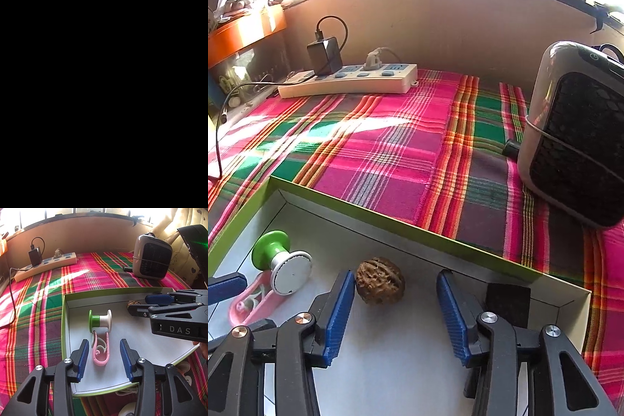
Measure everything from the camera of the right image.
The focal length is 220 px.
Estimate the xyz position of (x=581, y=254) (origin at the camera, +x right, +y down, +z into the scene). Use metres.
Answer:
(0.136, 0.036, 0.143)

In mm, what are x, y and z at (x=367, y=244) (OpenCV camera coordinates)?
(-34, 25, 151)

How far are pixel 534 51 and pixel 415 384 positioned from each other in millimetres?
483

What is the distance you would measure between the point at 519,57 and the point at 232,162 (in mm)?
502

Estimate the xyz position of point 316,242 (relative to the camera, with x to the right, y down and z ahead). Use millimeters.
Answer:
(-74, 25, 153)

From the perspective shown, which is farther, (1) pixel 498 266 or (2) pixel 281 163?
(2) pixel 281 163

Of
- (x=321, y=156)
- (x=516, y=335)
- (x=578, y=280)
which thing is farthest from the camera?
(x=321, y=156)

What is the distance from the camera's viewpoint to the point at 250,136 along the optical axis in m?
0.260

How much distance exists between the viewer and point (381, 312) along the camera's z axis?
0.408 feet

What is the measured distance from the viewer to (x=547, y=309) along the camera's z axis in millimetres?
119

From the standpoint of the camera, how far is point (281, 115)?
0.291m

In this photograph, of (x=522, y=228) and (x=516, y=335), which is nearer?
(x=516, y=335)

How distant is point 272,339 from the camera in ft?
0.194

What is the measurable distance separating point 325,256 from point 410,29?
44.1 cm

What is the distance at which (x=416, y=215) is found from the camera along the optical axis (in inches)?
6.60

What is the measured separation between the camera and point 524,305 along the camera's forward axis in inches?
4.10

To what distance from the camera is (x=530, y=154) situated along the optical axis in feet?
0.492

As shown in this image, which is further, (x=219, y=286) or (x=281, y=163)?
(x=281, y=163)

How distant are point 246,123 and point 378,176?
31.3cm

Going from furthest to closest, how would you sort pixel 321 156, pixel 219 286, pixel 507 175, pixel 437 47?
pixel 437 47
pixel 321 156
pixel 507 175
pixel 219 286

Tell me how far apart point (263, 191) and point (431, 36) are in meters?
0.407

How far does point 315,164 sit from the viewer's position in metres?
0.205

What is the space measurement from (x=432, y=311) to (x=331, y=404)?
8.8 centimetres
